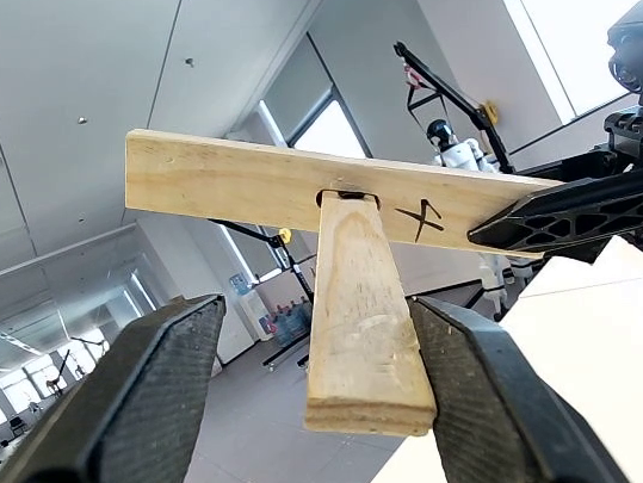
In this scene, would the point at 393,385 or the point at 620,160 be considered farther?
the point at 620,160

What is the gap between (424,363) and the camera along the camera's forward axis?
0.087 metres

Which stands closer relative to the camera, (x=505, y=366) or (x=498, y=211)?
(x=505, y=366)

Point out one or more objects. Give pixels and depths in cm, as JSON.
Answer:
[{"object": "raised crossbar", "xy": [360, 321], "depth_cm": 9.9}, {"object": "raised leg", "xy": [232, 177], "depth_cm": 16.0}]

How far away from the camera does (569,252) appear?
17.7 cm

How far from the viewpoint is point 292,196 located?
165mm

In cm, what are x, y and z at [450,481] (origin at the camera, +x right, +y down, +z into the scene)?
(2.5, 4.7, 6.7)

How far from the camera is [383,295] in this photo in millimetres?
109

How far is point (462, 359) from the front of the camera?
0.068 m

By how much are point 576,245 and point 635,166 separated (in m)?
0.044

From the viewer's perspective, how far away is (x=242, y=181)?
16.1 centimetres

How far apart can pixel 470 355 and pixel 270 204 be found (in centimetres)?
12.0

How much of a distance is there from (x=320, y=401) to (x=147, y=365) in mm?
37

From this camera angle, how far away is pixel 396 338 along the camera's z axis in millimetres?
93

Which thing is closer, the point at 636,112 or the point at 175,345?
the point at 175,345

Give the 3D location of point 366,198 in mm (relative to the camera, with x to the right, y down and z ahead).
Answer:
(21, -19, 169)

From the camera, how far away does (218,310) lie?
0.276 ft

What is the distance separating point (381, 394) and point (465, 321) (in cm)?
2.5
